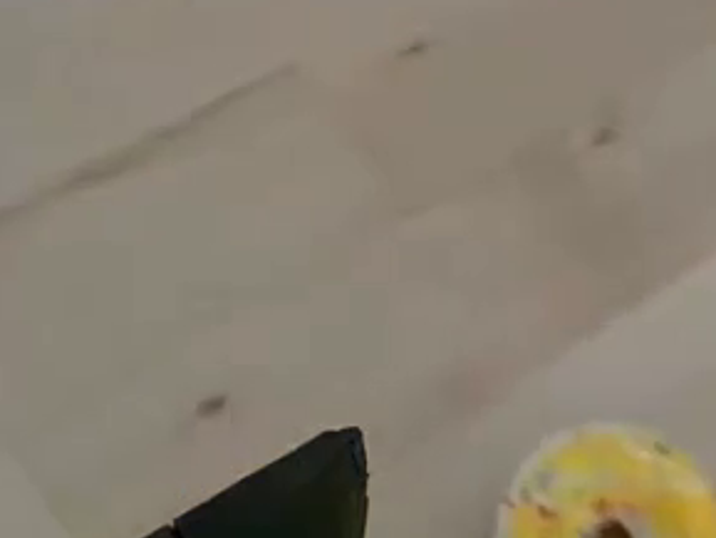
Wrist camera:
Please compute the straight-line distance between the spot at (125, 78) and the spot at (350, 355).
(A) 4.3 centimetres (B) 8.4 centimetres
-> B
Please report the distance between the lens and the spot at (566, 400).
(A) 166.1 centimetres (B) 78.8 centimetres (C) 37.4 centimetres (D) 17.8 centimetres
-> D
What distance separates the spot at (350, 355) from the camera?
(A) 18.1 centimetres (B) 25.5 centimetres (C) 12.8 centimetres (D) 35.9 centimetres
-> A
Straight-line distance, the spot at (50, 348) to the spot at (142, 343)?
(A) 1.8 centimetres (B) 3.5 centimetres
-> A
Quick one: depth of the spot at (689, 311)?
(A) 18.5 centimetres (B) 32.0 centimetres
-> A
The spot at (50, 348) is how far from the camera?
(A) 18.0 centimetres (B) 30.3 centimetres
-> A
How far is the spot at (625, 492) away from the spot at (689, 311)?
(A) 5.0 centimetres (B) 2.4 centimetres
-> A
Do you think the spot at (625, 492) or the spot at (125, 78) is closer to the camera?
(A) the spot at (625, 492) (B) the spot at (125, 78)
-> A
